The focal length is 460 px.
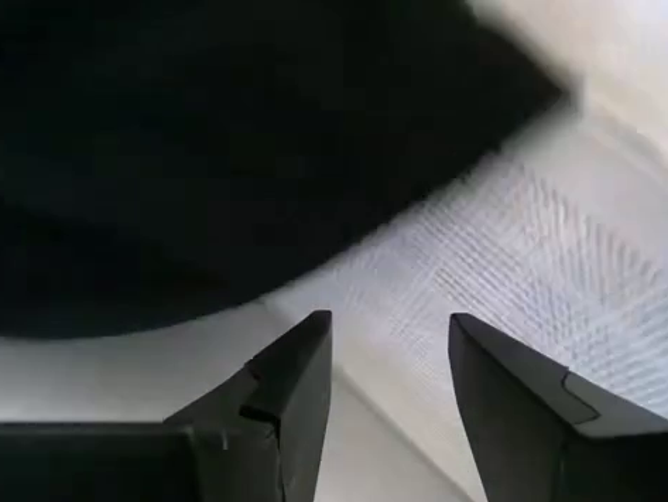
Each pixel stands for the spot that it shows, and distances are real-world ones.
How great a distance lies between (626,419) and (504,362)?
2.0 cm

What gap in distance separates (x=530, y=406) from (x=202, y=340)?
26.0cm

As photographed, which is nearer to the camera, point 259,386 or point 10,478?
point 10,478

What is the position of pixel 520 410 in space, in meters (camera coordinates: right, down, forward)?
(0.029, 0.025, 0.069)

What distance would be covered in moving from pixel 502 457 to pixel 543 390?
1.8 cm

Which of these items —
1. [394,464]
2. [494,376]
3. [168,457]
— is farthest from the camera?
[394,464]

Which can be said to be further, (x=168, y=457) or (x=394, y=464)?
(x=394, y=464)

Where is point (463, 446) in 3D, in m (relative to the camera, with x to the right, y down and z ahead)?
(0.086, 0.130, 0.299)

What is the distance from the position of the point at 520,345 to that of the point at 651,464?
41mm

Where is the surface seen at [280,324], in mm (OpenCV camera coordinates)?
(-38, 52, 321)

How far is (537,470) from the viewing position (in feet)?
0.212

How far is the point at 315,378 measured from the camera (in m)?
0.082

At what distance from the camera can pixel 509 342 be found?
0.085 metres

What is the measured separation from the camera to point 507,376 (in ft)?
0.239

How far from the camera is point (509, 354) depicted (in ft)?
0.261

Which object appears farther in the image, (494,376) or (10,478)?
(494,376)

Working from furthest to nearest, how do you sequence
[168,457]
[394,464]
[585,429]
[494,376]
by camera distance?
1. [394,464]
2. [494,376]
3. [585,429]
4. [168,457]

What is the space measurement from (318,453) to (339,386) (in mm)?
222

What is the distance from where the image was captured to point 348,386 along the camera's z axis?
0.306m

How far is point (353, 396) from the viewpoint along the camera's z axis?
30.3 cm

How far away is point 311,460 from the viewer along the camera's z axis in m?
0.082

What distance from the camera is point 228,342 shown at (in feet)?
0.991

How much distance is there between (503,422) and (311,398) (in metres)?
0.032
